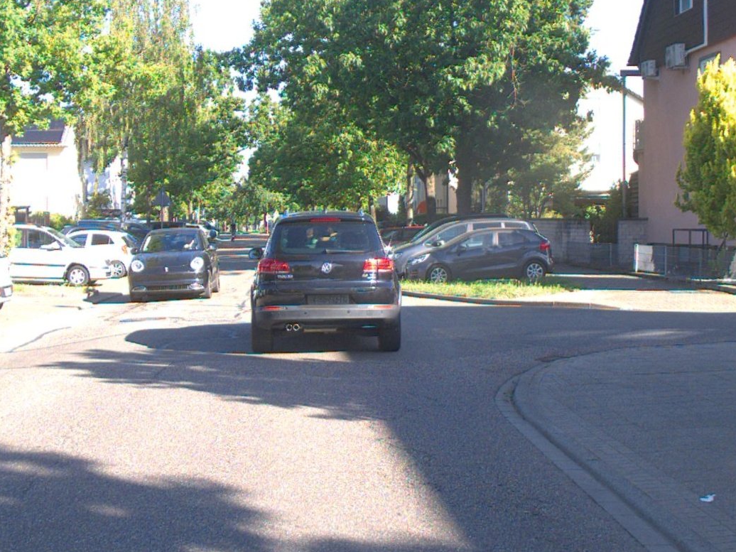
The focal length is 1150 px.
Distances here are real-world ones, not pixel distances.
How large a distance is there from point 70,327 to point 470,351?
7945 mm

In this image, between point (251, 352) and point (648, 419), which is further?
point (251, 352)

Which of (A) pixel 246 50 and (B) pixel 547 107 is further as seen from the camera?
(A) pixel 246 50

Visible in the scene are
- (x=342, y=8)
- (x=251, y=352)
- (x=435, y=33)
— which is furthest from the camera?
(x=435, y=33)

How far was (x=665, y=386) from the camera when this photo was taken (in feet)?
35.0

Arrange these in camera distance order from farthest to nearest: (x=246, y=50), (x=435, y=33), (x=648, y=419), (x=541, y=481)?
1. (x=246, y=50)
2. (x=435, y=33)
3. (x=648, y=419)
4. (x=541, y=481)

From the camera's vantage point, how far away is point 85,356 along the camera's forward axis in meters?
14.0

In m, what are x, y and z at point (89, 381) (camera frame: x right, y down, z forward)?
(-2.76, 1.00, 11.36)

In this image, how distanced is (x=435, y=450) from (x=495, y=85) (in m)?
27.8

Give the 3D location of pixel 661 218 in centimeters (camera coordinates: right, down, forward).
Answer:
(964, -181, 3788)

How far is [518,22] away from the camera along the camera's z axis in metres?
31.0

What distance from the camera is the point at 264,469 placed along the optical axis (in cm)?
735

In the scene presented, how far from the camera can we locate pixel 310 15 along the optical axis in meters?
39.9

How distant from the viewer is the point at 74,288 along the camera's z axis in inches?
1104

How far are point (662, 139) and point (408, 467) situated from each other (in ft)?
105

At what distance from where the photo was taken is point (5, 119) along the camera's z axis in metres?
27.6

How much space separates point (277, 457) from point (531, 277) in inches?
883

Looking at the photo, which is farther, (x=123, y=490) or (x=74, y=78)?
(x=74, y=78)

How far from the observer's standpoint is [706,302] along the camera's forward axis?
22.5 m

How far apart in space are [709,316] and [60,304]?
44.6 feet

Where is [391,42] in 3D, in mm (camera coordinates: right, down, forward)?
(684, -6565, 33676)

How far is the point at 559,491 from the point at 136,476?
2591 millimetres

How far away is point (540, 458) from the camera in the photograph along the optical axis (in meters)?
7.82
